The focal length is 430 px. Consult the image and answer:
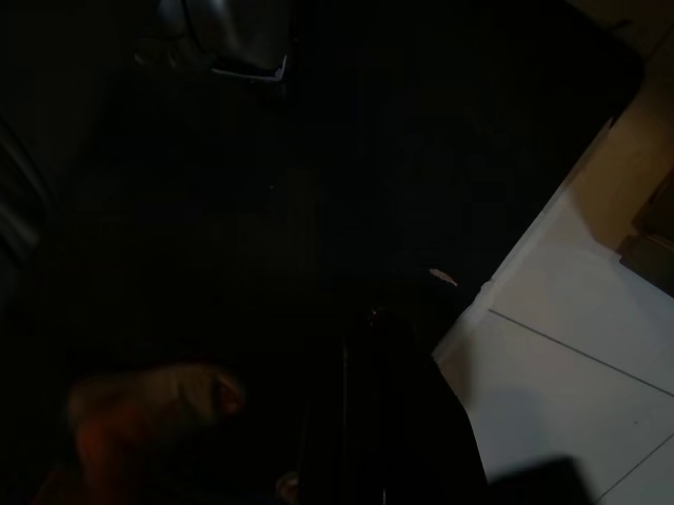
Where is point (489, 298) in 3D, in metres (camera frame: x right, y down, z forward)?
(0.193, 0.065, 0.545)

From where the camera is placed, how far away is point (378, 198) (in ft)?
1.74

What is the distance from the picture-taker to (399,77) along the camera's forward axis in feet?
1.60

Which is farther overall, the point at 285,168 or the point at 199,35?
the point at 285,168

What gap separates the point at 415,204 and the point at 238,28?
0.920ft

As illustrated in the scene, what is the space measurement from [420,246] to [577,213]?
19.2cm

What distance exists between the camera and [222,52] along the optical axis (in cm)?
38.8

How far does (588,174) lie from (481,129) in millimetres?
136

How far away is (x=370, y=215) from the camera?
0.53m

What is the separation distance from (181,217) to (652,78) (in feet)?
1.92

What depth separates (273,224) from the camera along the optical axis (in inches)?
21.29

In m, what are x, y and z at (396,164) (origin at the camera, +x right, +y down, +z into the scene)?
(0.071, -0.100, 0.520)

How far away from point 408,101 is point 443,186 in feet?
0.36

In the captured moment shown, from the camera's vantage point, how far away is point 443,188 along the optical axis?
0.53 m

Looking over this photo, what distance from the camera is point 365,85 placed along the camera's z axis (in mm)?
491

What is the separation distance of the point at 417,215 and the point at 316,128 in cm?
16.2

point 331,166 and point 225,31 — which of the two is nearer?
point 225,31

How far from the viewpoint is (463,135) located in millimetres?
511

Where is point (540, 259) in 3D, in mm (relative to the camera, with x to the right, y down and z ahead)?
(254, 15, 534)

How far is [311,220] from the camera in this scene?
0.54 meters
